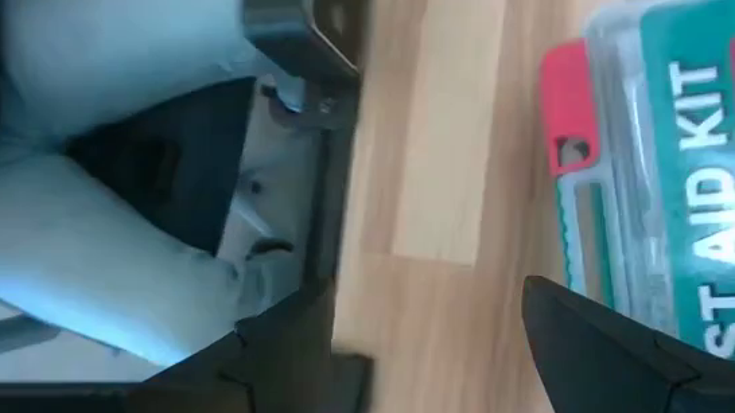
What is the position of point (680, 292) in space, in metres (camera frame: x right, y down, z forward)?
(0.078, 0.021, 0.104)

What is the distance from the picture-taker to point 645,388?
0.195 feet

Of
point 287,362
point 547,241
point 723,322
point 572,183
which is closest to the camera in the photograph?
point 287,362

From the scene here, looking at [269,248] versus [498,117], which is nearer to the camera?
[498,117]

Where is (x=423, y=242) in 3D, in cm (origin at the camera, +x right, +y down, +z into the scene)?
(2.2, 1.4, 17.1)

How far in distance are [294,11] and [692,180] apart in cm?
11.9

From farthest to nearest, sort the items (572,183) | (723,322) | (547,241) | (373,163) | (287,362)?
(373,163)
(547,241)
(572,183)
(723,322)
(287,362)

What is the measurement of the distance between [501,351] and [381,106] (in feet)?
0.351

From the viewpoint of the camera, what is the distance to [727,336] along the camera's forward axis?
9.9 cm

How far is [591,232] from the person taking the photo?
0.118 metres

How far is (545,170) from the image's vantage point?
0.529 feet

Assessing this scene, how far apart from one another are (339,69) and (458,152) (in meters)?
0.055

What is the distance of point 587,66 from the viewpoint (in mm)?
120

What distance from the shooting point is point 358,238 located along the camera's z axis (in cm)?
17.8

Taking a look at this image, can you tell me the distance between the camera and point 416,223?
0.172 m

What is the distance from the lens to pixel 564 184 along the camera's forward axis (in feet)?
0.402

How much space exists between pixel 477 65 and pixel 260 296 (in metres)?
0.131

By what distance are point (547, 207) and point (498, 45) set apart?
0.067 m

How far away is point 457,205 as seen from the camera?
16.9cm

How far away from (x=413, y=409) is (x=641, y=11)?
0.151 m

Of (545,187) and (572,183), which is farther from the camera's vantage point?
(545,187)

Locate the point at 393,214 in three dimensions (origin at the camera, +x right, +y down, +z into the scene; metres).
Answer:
(0.011, 0.003, 0.175)

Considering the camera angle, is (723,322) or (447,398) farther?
(447,398)
